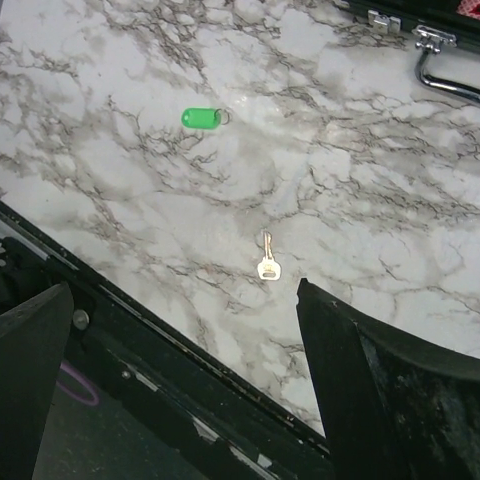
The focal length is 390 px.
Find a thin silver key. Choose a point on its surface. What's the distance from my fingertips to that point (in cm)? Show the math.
Where the fingertips would meet: pixel (183, 294), depth ≈ 14.9 cm
Thin silver key: pixel (269, 270), depth ≈ 43.2 cm
Forward = object depth - fingertip depth = 43.2 - 14.9 = 28.3 cm
Right of the fingertips ≈ 8.3 cm
Down from the fingertips ≈ 1.1 cm
Total distance = sqrt(forward^2 + right^2 + down^2) = sqrt(28.3^2 + 8.3^2 + 1.1^2) = 29.5 cm
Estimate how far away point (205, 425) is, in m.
0.488
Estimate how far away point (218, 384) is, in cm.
47.6
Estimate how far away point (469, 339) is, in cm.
35.3
